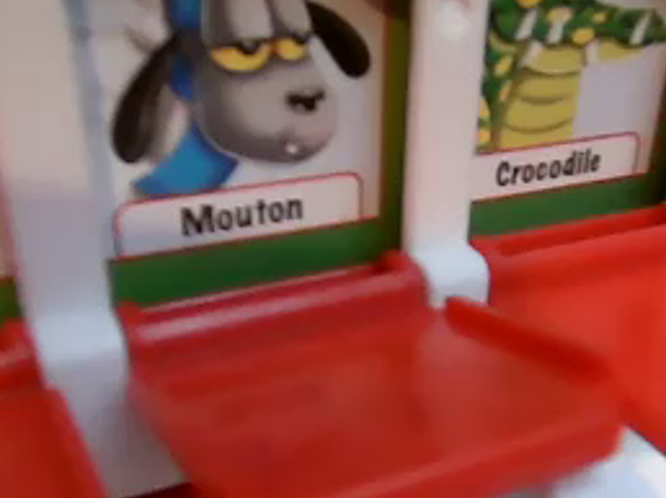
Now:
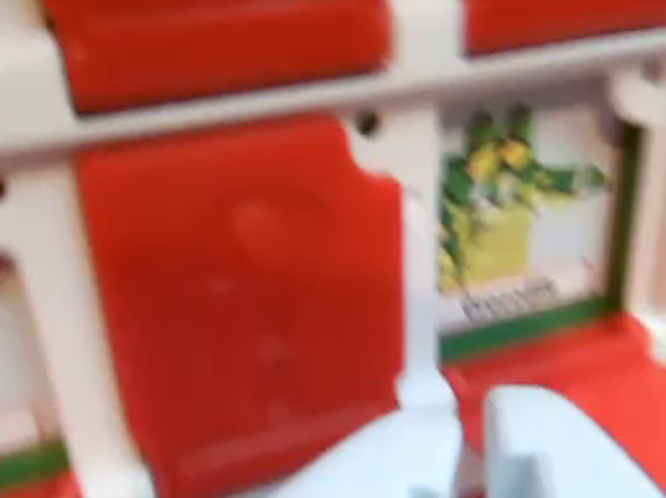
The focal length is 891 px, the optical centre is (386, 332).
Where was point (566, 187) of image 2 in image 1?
[624, 36]
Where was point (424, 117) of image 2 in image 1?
out of view
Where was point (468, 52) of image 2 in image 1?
out of view
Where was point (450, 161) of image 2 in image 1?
out of view
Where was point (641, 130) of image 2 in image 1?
out of view
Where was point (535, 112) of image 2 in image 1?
out of view
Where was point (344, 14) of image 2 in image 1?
out of view
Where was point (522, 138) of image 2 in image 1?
out of view
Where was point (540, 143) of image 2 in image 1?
out of view
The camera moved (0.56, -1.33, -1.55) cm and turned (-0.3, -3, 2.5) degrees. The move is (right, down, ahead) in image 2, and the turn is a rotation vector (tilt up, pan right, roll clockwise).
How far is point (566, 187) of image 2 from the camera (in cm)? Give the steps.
Same point in image 1: (624, 36)
Lens distortion: small
Without the rotation = (624, 36) rotated by (0.3, 3, -2.5) degrees = (662, 15)
Shift in y = 15 - 187 = -172 px
Pixels from centre = 15 - 332 = -317 px
Depth = (focal length × move down - pixels from centre × move ahead) / shift = (891 × (-1.33) - (-317) × (-1.55)) / (-172) = (-1185.03 - 491.35) / (-172) = -1676.38 / (-172) = 9.7 cm
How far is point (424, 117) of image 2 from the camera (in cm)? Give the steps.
Same point in image 1: out of view, so can't triangulate
Depth ≈ 8.0 cm
